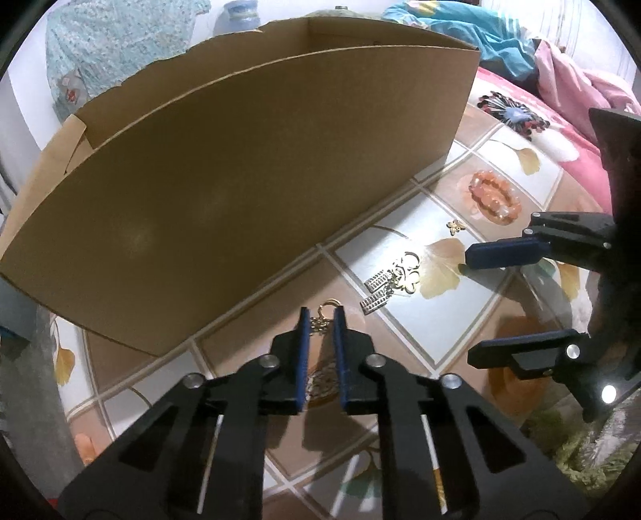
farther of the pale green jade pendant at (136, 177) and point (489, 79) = not in the image
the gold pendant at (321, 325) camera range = 12.7 cm
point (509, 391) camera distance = 9.7 cm
